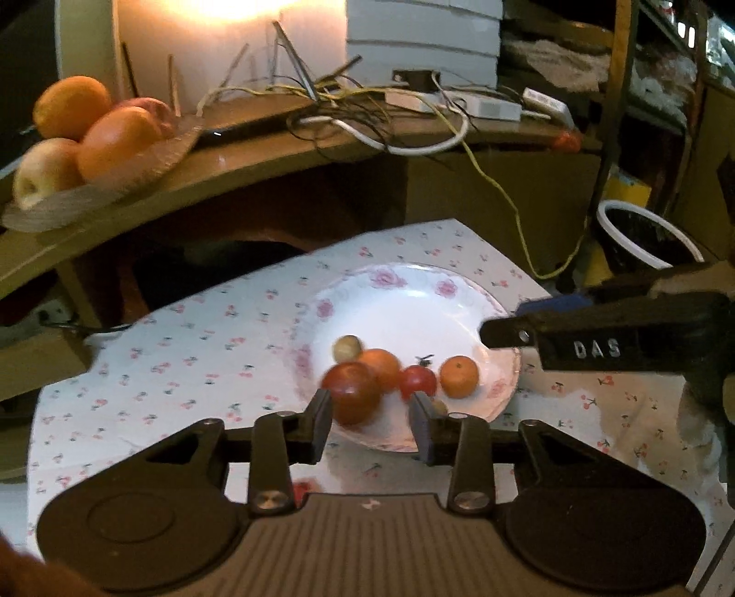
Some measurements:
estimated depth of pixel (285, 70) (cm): 51
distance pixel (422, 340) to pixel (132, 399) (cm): 26
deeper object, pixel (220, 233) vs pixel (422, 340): pixel (220, 233)
